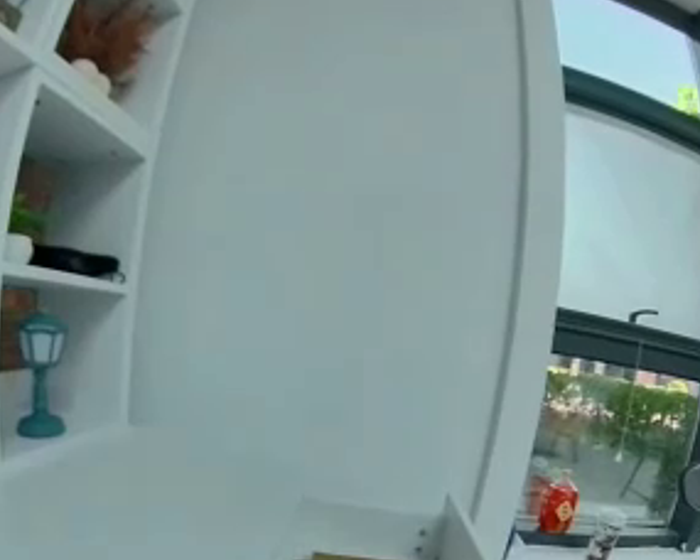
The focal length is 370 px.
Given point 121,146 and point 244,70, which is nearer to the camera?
point 121,146

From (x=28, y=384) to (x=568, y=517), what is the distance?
146.6 cm

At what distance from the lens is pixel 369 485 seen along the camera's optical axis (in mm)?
678

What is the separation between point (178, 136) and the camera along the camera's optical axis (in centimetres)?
75.9

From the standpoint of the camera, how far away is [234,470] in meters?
0.468

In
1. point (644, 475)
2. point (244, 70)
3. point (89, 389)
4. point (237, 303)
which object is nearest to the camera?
point (89, 389)

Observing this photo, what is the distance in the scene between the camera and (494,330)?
29.55 inches

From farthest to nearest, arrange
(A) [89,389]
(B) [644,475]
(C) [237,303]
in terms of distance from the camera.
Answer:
(B) [644,475]
(C) [237,303]
(A) [89,389]

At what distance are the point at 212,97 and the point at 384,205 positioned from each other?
44.2 centimetres

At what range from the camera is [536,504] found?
992 mm

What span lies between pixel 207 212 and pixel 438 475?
72.7cm

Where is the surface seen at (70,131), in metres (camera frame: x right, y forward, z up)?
(-0.422, 0.494, 0.258)

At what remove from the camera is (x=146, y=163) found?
61.5 centimetres

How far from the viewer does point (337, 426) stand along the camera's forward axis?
691 mm

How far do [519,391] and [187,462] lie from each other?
654 millimetres

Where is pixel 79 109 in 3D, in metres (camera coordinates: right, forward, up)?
(-0.360, 0.441, 0.260)

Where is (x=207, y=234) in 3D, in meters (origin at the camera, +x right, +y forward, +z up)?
(-0.283, 0.730, 0.100)

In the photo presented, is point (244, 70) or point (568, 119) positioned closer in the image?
point (244, 70)

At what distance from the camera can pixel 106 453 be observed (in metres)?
0.428

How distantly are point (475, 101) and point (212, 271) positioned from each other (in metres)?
0.679

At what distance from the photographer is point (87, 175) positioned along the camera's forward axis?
614 millimetres

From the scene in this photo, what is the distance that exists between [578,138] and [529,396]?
3.031ft

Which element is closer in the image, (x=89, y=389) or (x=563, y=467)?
(x=89, y=389)
